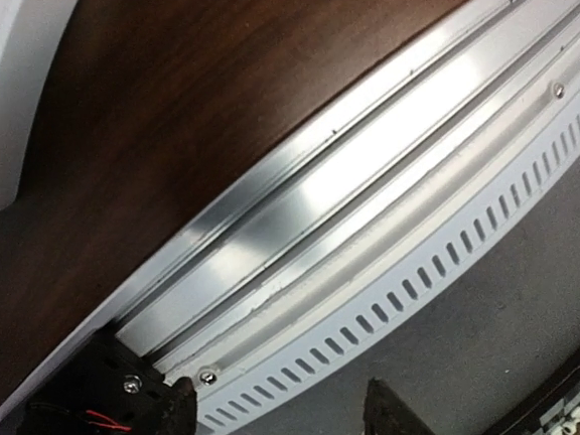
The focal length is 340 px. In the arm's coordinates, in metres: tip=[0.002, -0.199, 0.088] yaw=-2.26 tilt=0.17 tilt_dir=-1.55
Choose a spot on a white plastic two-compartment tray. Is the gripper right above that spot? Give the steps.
White plastic two-compartment tray: at (14, 13)
Where the gripper would land: (260, 276)
Error right in the picture ≈ -0.091 m
Error up in the picture ≈ 0.126 m
Picture right, in the arm's axes = (cos(yaw), sin(yaw)) = (cos(-2.26), sin(-2.26)) = (-0.636, -0.772)
Picture up, in the arm's axes = (-sin(yaw), cos(yaw)) = (0.772, -0.636)
Move = error right × picture right + error up × picture up = -0.091 × (-0.636, -0.772) + 0.126 × (0.772, -0.636) = (0.155, -0.010) m
Goal = tip + move = (0.002, -0.199) + (0.155, -0.010) = (0.157, -0.209) m
Distance to move = √(0.155² + (-0.010)²) = 0.155 m
Lined up (within 0.02 m)? 0.155 ≥ 0.02, so no
